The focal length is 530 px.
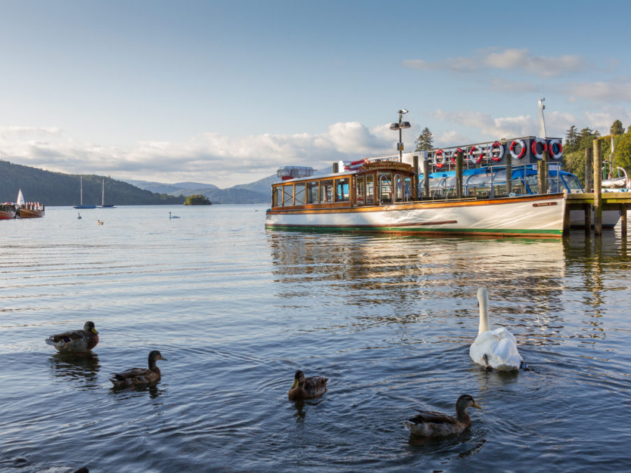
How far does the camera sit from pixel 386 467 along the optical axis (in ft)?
16.5

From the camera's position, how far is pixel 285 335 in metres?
10.0

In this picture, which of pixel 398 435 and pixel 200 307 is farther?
pixel 200 307

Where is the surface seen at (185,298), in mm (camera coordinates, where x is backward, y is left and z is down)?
(-14374, 3521, 1694)

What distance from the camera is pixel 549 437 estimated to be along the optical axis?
5.59 m

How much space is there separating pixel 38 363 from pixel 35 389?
144 centimetres

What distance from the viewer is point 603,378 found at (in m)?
7.20

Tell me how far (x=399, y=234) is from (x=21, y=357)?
28.8 meters

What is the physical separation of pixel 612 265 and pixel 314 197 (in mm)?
27094

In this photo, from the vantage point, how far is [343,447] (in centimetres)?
545

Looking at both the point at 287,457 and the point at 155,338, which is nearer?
the point at 287,457

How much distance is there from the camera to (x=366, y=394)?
6785 mm

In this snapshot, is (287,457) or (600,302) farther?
(600,302)

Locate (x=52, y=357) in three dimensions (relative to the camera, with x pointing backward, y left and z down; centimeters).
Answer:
(-901, 449, 206)

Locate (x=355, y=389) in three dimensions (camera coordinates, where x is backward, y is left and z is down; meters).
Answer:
(-6.97, -0.53, 2.01)

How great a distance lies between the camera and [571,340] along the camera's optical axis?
9025 millimetres

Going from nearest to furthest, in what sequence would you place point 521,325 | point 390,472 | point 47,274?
point 390,472
point 521,325
point 47,274

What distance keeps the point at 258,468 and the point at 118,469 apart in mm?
1330

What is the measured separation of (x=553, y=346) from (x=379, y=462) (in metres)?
4.83

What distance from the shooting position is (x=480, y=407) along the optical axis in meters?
6.16

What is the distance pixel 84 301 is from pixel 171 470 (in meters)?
10.3

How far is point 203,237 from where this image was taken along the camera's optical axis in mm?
44571

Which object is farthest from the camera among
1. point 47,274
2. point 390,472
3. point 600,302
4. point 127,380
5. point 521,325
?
point 47,274
